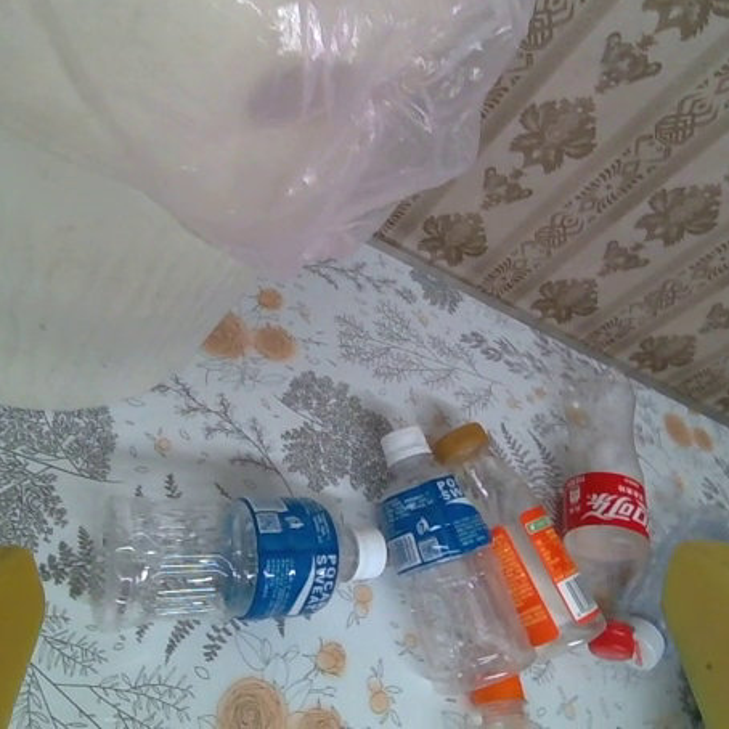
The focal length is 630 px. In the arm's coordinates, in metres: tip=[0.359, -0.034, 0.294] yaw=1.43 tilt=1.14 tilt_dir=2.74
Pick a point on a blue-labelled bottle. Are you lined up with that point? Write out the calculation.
Blue-labelled bottle: pixel (238, 556)
Going straight down, the gripper lands at: (66, 721)
Offset right in the picture ~ 0.065 m
Offset up in the picture ~ 0.077 m
Picture right, in the arm's axes = (cos(yaw), sin(yaw)) = (cos(1.43), sin(1.43)) = (0.140, 0.990)
Picture up, in the arm's axes = (-sin(yaw), cos(yaw)) = (-0.990, 0.140)
Move = offset right * picture right + offset up * picture up = 0.065 * (0.140, 0.990) + 0.077 * (-0.990, 0.140) = (-0.067, 0.075) m
New position = tip + move = (0.359, -0.034) + (-0.067, 0.075) = (0.292, 0.041) m
Distance to move = sqrt((-0.067)**2 + 0.075**2) = 0.101 m
Lined up (within 0.02 m)? 0.101 >= 0.02, so no
